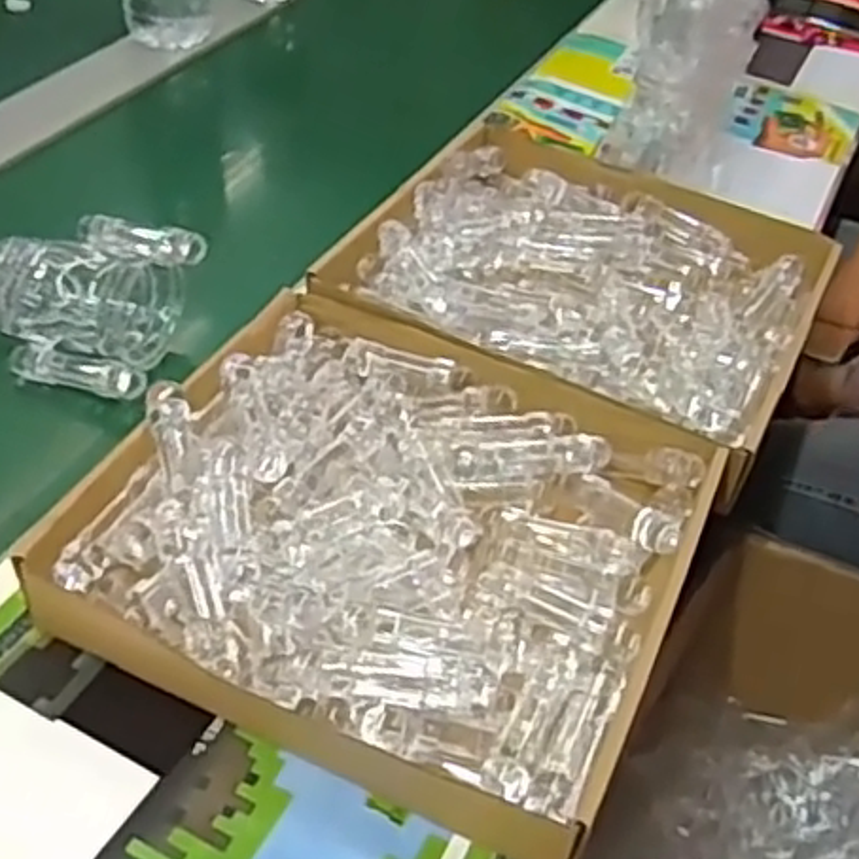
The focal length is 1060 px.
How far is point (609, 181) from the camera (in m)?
0.766
